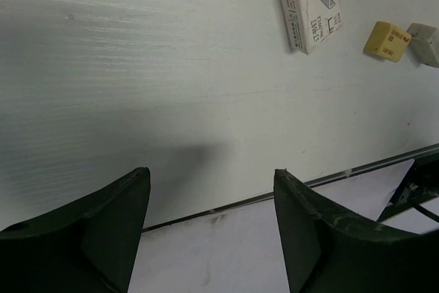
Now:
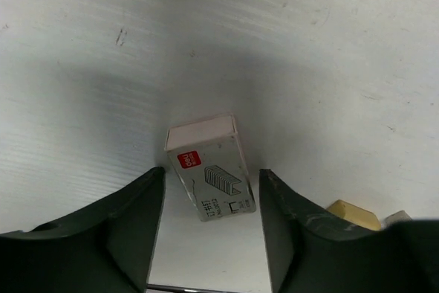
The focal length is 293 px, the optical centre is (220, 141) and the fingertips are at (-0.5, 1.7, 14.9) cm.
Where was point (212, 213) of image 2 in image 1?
[317, 37]
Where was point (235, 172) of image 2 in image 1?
out of view
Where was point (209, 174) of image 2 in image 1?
out of view
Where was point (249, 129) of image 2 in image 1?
out of view
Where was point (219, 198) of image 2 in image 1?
[322, 14]
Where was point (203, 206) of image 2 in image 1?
[312, 28]
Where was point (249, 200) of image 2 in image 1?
[340, 13]
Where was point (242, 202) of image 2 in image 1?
[336, 17]
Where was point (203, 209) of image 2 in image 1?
[311, 32]
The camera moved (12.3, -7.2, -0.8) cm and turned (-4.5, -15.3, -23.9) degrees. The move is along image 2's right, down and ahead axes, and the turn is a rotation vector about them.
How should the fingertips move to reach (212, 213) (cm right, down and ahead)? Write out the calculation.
In image 1: (317, 37)
Lens distortion: small
Corrected for the turn = (317, 37) rotated by (4.5, 15.3, 23.9) degrees = (466, 68)
Shift in x = 466 - 212 = 254 px
Pixels from centre = 466 - 220 = 246 px
Depth = (focal length * move right - pixels from centre * move ahead) / shift = (293 * 12.3 - 246 * (-0.8)) / 254 = (3603.9 - (-196.8)) / 254 = 3800.7 / 254 = 15.0 cm
Right of the camera = (x - centre x) * depth / focal length = (212 - 220) * 15.0 / 293 = -0.4 cm
Down from the camera = (y - centre y) * depth / focal length = (213 - 141) * 15.0 / 293 = 3.7 cm
Offset = (right, down, depth) - fingertips = (-0.4, 3.7, 15.0) - (-0.5, 1.7, 14.9) = (0.1, 2.0, 0.1) cm
Would the fingertips close on that exact spot? maybe
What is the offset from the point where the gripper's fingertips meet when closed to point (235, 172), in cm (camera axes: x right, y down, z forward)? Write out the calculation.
In image 1: out of view, so can't triangulate
Depth by eye ≈ 13.1 cm
Right of the camera = (x - centre x) * depth / focal length = (235 - 220) * 13.1 / 293 = 0.7 cm
Down from the camera = (y - centre y) * depth / focal length = (172 - 141) * 13.1 / 293 = 1.4 cm
Offset = (right, down, depth) - fingertips = (0.7, 1.4, 13.1) - (-0.5, 1.7, 14.9) = (1.2, -0.3, -1.8) cm
Would the fingertips close on that exact spot? maybe
